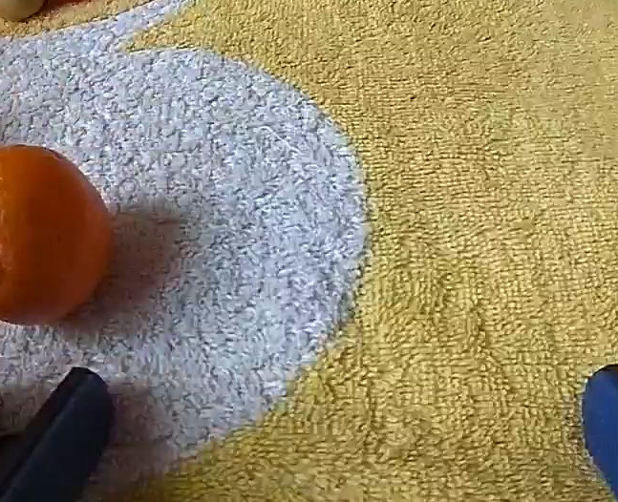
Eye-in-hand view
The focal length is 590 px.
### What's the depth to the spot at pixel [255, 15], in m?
approx. 0.186 m

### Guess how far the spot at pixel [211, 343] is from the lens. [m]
approx. 0.125 m

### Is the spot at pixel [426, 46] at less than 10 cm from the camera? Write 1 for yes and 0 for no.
0

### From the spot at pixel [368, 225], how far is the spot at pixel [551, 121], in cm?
approx. 6.2 cm

